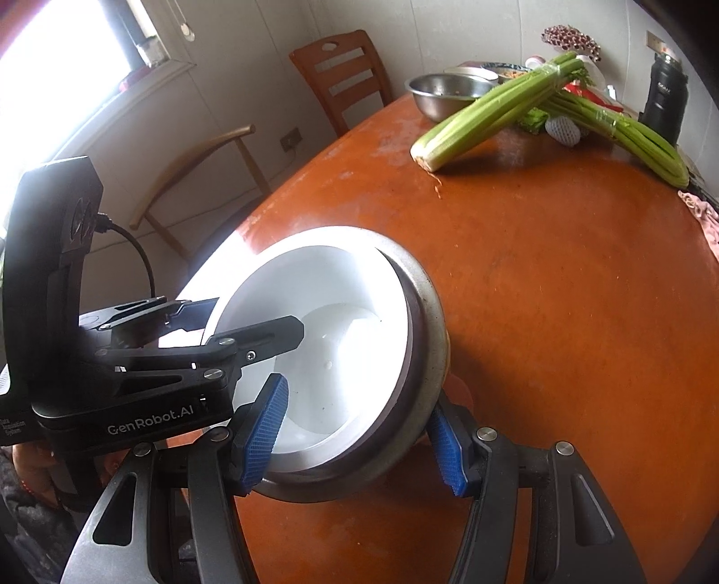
the spot at pixel (170, 251) vs the spot at pixel (506, 260), which is further away
The spot at pixel (170, 251)
What is the depth value of the spot at pixel (170, 249) (cm)?
~78.7 cm
In terms of distance from the camera, by what margin does the spot at pixel (547, 139) exceed the spot at pixel (501, 311) (cm)?
~10.2 cm
